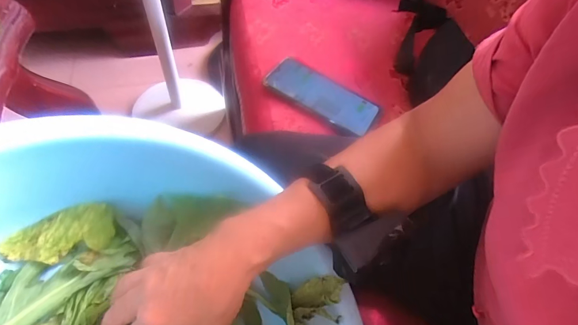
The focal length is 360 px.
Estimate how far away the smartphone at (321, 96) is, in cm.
51.0
